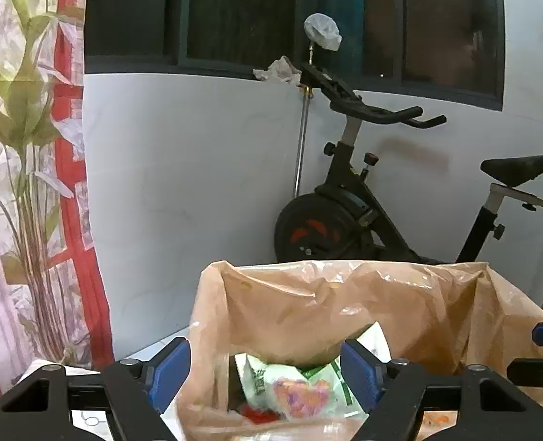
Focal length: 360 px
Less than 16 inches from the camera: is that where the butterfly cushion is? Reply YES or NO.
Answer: I can't answer that: there isn't a butterfly cushion in the photo.
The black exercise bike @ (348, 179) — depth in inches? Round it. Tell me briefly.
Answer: The black exercise bike @ (348, 179) lies at roughly 51 inches from the camera.
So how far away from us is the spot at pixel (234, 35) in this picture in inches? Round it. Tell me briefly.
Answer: The camera is separated from the spot at pixel (234, 35) by 56 inches.
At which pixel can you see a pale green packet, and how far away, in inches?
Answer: (295, 387), 12 inches
